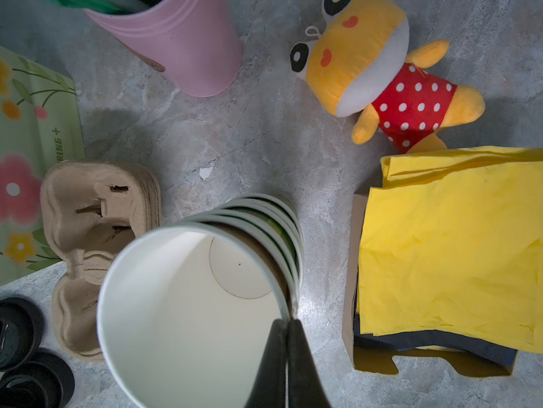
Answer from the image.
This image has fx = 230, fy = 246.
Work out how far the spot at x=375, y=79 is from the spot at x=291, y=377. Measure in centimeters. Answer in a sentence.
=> The straight-line distance between the spot at x=375, y=79 and the spot at x=291, y=377 is 25.8 centimetres.
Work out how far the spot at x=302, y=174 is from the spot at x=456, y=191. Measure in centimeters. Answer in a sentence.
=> The straight-line distance between the spot at x=302, y=174 and the spot at x=456, y=191 is 17.6 centimetres.
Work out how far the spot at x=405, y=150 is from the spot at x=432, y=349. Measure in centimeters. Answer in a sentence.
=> The straight-line distance between the spot at x=405, y=150 and the spot at x=432, y=349 is 27.2 centimetres.
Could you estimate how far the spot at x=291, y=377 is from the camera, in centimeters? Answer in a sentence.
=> From where the picture was taken, the spot at x=291, y=377 is about 7.1 centimetres away.
